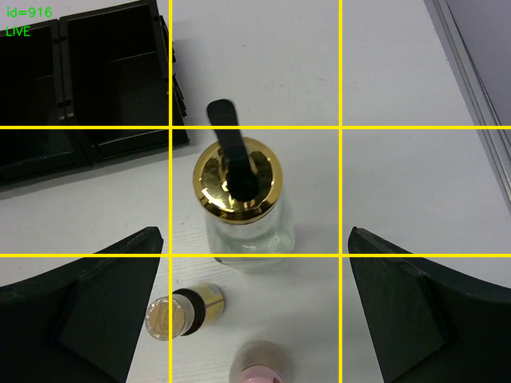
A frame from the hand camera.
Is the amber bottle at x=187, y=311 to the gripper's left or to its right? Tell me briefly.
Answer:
Left, I think.
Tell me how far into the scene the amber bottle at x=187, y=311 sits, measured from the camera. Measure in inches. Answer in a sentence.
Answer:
I'd say 9 in.
